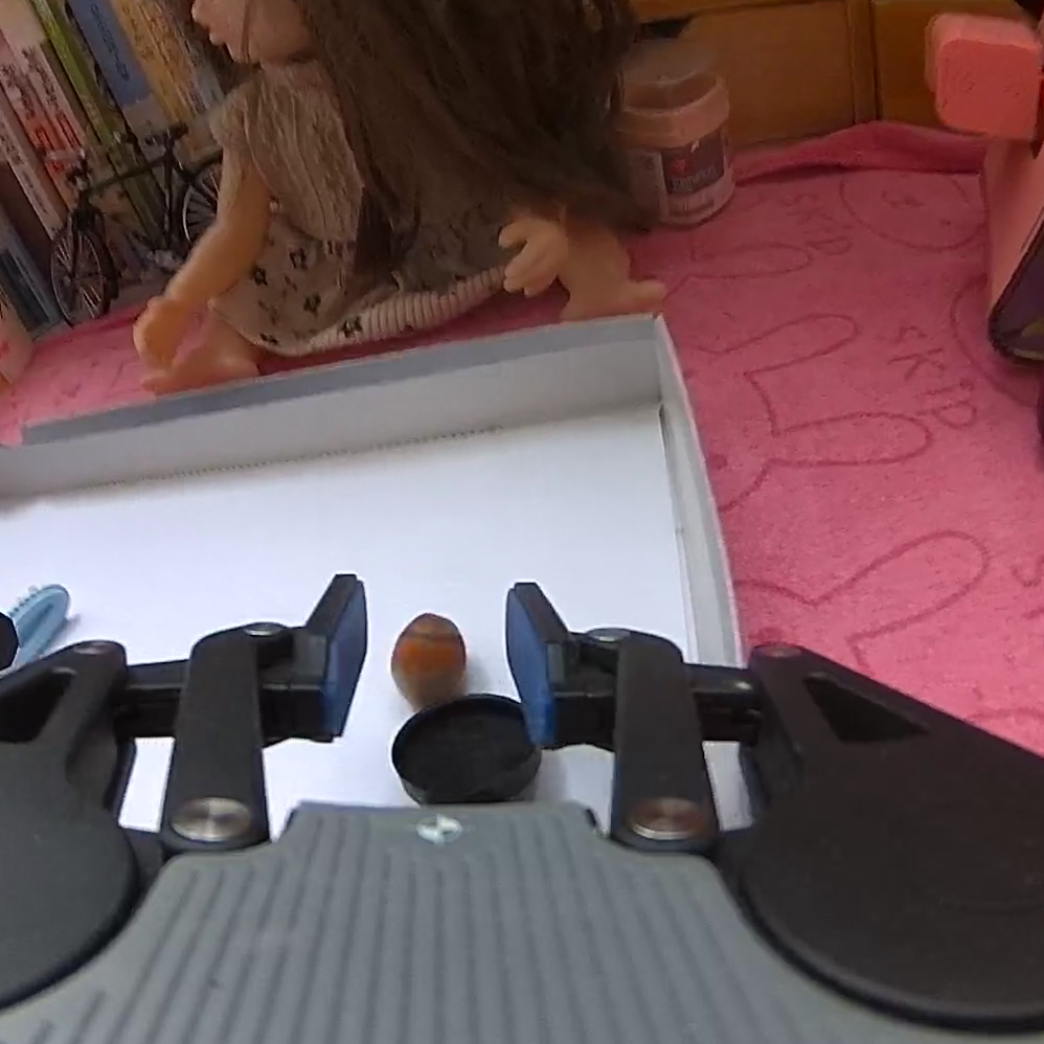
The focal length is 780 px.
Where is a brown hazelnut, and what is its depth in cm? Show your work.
Pixel: (429, 655)
Edges: (391, 674), (466, 647)
Size in the image = √((466 - 391)² + (674 - 647)²) = 80 px
True size ≈ 1.9 cm
Depth = focal length · true size / size in the image = 780 · 1.9 / 80 = 18.5 cm
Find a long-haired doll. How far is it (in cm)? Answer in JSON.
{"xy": [369, 88], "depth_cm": 24.3}
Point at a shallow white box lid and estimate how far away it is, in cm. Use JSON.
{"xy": [699, 538], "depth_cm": 17.5}
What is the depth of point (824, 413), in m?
0.220
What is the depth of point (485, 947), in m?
0.043
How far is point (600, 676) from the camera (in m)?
0.095
